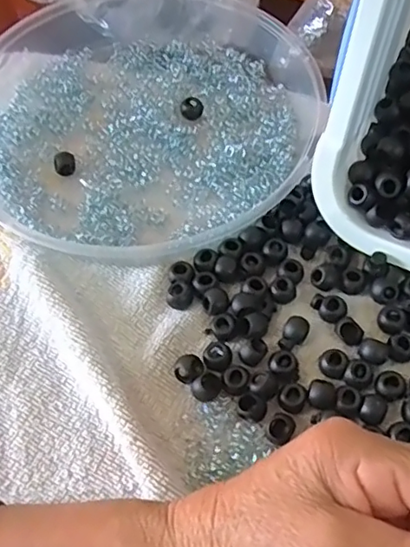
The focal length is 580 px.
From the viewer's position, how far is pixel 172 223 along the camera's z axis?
0.36 meters

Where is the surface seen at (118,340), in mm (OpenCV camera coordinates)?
(-49, 38, 324)

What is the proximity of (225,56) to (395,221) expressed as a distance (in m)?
0.20

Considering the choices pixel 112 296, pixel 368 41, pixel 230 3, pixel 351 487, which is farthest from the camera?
pixel 230 3

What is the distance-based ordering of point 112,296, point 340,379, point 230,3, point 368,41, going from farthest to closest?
point 230,3 > point 112,296 > point 340,379 > point 368,41

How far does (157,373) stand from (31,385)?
6.8cm

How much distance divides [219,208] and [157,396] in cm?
12.5

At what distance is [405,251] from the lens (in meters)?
0.32

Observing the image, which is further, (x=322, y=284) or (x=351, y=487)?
(x=322, y=284)

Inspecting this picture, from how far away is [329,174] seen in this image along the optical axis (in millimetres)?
309

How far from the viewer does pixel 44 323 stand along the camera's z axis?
323 mm

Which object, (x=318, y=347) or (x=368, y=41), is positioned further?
(x=318, y=347)

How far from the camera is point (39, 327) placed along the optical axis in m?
0.33

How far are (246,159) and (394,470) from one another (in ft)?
0.78

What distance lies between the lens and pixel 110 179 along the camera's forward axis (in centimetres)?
37.8

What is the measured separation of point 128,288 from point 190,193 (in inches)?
2.99

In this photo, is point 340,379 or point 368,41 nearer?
point 368,41

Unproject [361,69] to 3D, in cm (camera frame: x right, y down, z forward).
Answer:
(7.4, -9.7, 27.5)

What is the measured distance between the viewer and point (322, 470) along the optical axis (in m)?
0.20

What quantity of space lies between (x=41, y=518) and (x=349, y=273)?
0.20 metres

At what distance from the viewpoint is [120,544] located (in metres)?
0.21

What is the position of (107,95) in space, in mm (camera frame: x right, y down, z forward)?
(-71, -128, 420)

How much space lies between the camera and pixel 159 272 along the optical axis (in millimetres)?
342
